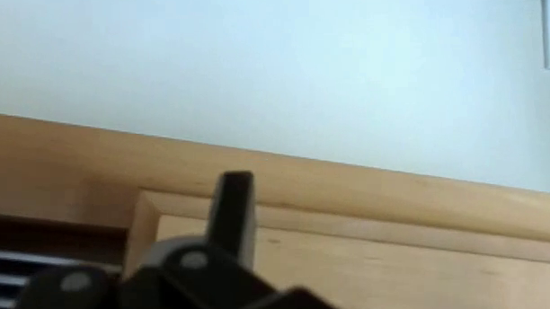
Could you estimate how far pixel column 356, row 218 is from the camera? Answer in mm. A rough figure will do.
The distance between the camera and pixel column 356, row 218 comes out to 268 mm.

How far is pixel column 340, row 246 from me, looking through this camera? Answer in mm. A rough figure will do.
Pixel column 340, row 246 has a depth from the camera of 260 mm.

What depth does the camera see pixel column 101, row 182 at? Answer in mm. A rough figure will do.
The distance between the camera and pixel column 101, row 182 comes out to 279 mm.

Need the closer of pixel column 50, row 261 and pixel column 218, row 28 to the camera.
Of pixel column 50, row 261 and pixel column 218, row 28, the one in front from the camera's view is pixel column 50, row 261.

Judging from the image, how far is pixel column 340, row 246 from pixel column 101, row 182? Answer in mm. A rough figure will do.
The real-world distance between pixel column 340, row 246 and pixel column 101, row 182 is approximately 103 mm.

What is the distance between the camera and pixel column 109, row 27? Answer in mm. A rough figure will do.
The distance between the camera and pixel column 109, row 27 comes out to 657 mm.

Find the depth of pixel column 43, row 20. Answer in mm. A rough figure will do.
The z-distance from the camera to pixel column 43, row 20 is 652 mm.

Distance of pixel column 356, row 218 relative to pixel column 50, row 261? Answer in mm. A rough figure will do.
The 3D distance between pixel column 50, row 261 and pixel column 356, row 218 comes to 122 mm.

